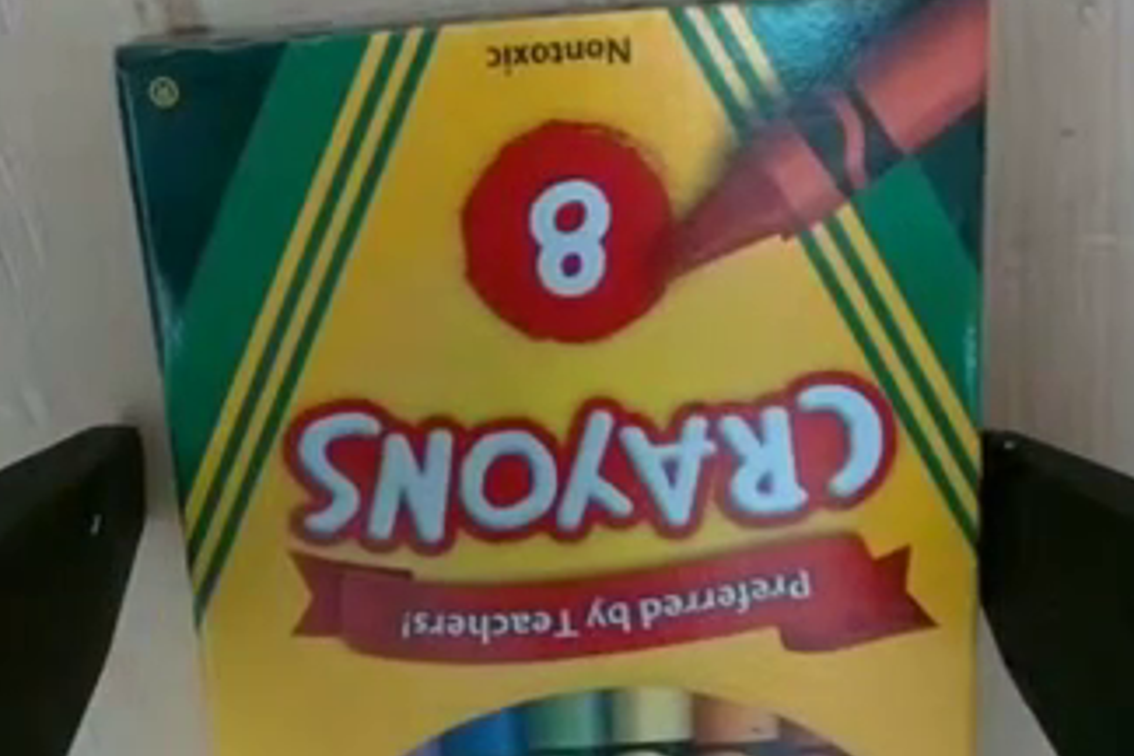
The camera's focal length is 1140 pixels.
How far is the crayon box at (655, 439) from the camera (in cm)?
9.4
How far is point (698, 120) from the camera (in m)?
0.09
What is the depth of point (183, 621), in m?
0.11
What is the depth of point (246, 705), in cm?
10.0
